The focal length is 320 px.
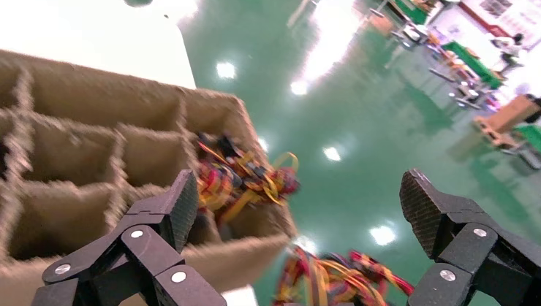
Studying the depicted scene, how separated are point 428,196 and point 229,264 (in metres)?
0.30

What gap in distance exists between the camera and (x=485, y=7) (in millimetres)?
6063

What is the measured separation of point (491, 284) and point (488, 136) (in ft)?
19.20

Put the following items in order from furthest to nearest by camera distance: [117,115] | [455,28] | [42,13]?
[455,28] → [42,13] → [117,115]

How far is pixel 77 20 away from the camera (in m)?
0.86

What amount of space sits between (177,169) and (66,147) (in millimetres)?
136

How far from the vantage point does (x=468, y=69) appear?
551.2 cm

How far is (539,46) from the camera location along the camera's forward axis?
5.33 m

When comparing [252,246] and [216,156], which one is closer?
[252,246]

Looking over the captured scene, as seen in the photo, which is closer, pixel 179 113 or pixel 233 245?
pixel 233 245

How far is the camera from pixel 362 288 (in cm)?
38.6

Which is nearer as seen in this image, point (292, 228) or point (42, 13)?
point (292, 228)

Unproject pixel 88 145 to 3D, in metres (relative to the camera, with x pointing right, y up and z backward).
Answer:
(-0.223, 0.009, -0.395)

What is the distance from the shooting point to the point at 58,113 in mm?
436

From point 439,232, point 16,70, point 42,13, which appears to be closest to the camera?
point 439,232

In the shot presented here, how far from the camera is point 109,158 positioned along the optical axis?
407 millimetres

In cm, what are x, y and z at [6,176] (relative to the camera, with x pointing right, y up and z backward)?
(-27.9, -2.5, -33.9)

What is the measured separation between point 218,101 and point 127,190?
22.2 cm

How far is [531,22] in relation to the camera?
548.3 centimetres

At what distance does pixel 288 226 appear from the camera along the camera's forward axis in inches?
16.14

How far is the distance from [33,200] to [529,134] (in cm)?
563.9

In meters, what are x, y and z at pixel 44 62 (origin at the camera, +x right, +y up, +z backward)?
(-0.272, 0.109, -0.390)

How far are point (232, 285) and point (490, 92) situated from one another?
6278mm
